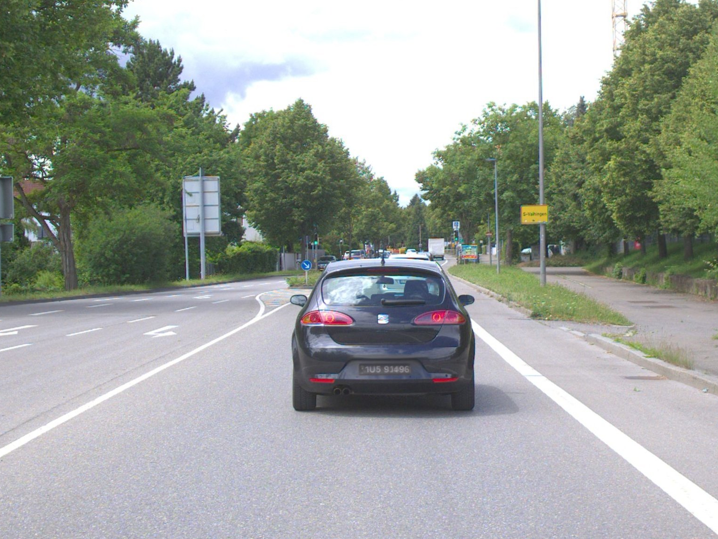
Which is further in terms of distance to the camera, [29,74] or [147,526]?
[29,74]

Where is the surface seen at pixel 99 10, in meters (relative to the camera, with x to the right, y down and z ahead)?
(-7.68, -7.62, 47.51)

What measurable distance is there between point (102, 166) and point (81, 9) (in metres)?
18.3

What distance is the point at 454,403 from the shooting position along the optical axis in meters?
14.4

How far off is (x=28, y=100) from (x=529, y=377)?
3024 cm

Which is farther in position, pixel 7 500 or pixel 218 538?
pixel 7 500

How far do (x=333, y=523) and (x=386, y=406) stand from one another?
5.05 meters

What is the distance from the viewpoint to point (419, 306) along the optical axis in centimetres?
1487

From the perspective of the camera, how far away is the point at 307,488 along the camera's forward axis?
10533 mm

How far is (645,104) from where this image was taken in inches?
2515

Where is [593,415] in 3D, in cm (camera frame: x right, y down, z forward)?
(223, 138, 1525)

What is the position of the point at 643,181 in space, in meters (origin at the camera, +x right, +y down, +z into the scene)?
(11.15, -3.43, 62.92)

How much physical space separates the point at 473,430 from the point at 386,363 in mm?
954

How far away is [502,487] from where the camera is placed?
10.7m

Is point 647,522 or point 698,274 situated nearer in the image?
point 647,522

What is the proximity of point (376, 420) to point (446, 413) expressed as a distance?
1.00 m

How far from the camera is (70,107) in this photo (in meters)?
51.2

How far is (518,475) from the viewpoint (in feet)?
36.6

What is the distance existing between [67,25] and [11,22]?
534cm

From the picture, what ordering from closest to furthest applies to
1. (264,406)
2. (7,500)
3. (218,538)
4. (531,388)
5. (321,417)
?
(218,538)
(7,500)
(321,417)
(264,406)
(531,388)

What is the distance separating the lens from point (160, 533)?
8.91 metres

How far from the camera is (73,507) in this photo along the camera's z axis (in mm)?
9759

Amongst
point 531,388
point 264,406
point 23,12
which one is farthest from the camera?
point 23,12
